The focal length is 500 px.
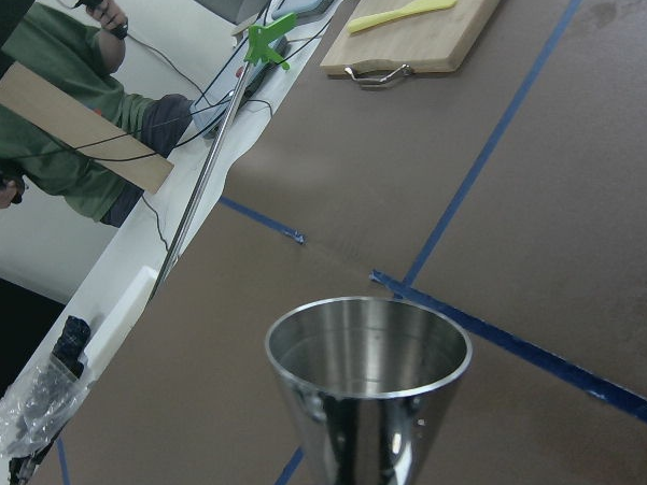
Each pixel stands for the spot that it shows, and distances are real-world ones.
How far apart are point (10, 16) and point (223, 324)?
90.5cm

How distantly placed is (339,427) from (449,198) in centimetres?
29.6

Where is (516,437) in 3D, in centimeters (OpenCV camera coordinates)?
(10.7, 10.8, 27.6)

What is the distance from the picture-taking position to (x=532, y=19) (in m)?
0.44

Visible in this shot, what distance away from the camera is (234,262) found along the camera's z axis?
0.59m

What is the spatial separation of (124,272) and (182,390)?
666mm

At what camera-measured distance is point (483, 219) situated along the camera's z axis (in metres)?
0.37

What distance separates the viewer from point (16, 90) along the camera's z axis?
41.84 inches

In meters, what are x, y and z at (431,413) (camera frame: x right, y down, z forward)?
(0.029, 0.047, 0.137)

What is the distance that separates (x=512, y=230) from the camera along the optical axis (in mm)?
345

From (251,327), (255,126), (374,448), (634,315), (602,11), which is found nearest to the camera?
(374,448)

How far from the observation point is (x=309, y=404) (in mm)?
139

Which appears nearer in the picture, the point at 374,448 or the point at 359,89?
the point at 374,448

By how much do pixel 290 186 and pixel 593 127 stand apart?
1.093 feet

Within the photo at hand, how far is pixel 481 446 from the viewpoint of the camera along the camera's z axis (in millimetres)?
286

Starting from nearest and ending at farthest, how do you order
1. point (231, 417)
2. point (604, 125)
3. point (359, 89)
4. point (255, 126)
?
point (604, 125), point (231, 417), point (359, 89), point (255, 126)

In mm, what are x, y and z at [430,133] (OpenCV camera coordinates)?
(97, -99, 459)

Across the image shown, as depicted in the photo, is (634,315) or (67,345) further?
(67,345)

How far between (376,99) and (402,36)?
7.3cm

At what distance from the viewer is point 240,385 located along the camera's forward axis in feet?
1.54

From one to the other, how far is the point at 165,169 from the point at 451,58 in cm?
92.9

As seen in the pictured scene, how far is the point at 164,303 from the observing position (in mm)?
666
